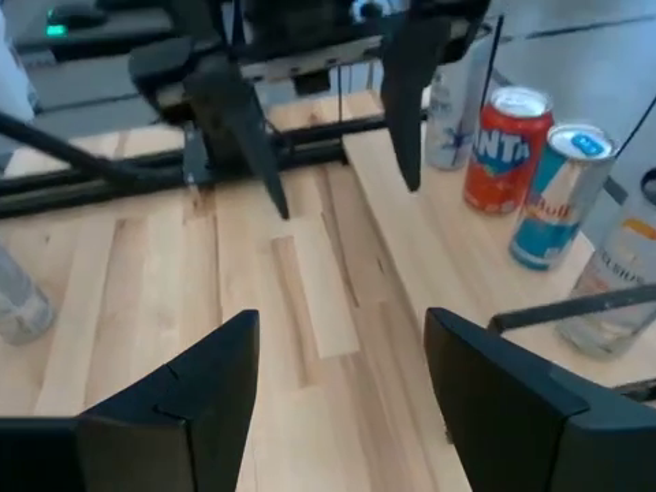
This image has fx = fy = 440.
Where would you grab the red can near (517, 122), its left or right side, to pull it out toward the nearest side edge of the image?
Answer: right
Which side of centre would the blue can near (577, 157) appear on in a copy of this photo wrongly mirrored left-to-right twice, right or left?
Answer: right
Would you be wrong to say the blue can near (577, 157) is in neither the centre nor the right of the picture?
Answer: yes
